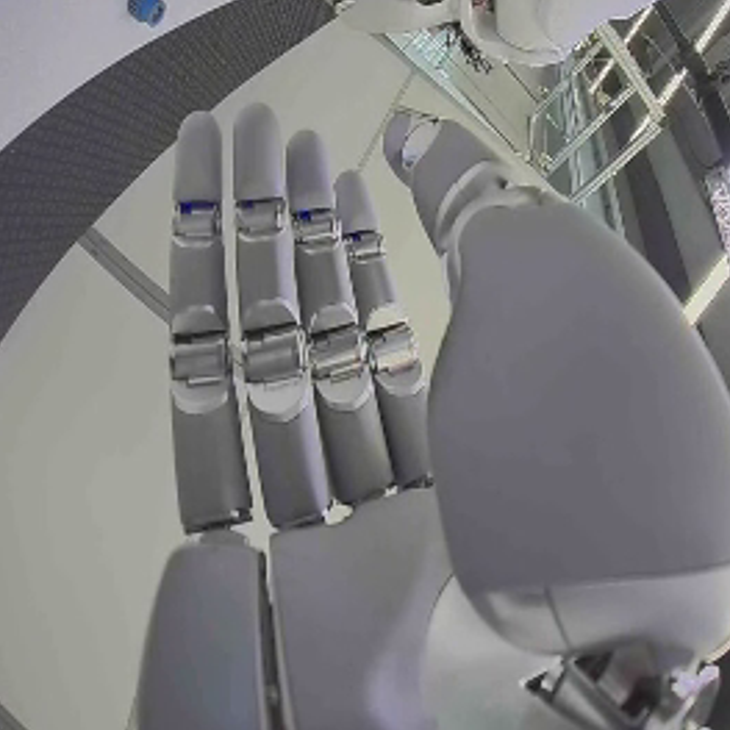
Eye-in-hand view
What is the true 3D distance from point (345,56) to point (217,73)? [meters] 0.99 m
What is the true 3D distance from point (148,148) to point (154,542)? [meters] 0.92 m
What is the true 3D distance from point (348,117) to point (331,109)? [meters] 0.06 m
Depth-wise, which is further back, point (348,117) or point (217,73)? point (348,117)
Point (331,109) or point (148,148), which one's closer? point (148,148)
